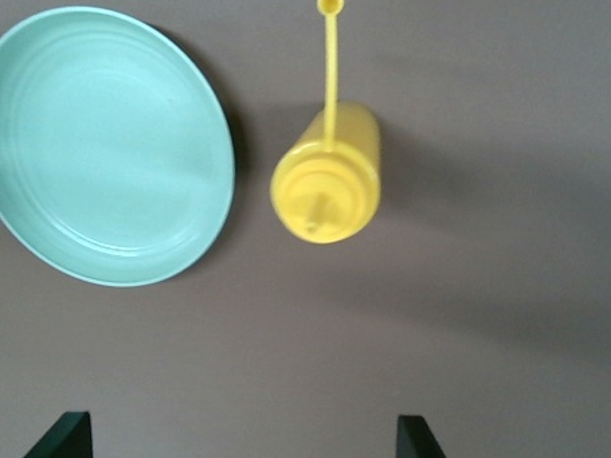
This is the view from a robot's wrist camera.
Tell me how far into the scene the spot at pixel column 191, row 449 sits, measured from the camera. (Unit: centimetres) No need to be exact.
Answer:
48 cm, roughly.
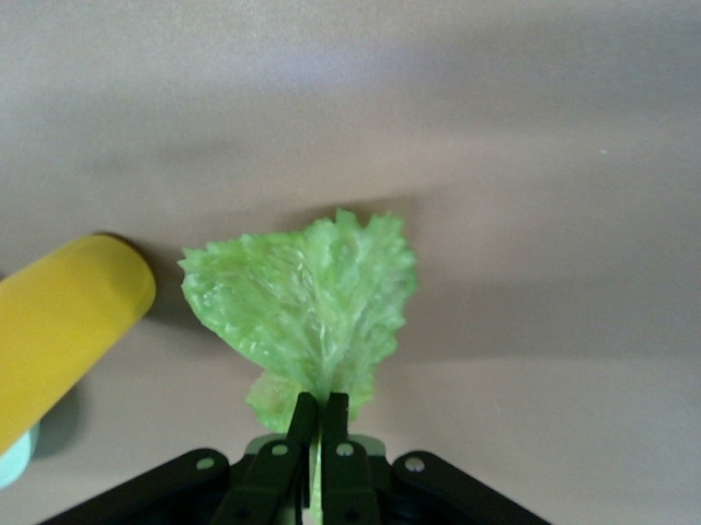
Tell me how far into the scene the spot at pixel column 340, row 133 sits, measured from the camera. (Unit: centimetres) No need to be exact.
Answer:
16 cm, roughly.
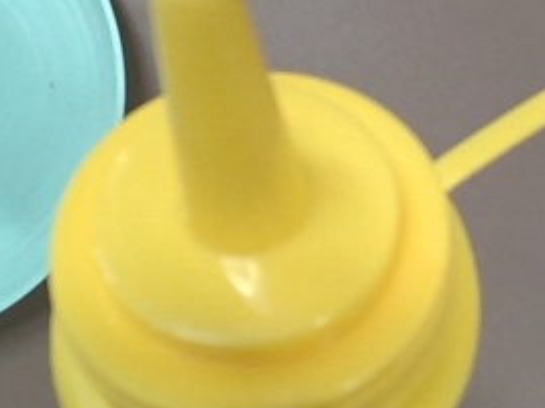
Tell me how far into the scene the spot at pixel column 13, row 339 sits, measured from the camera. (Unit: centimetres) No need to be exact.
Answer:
35 cm, roughly.
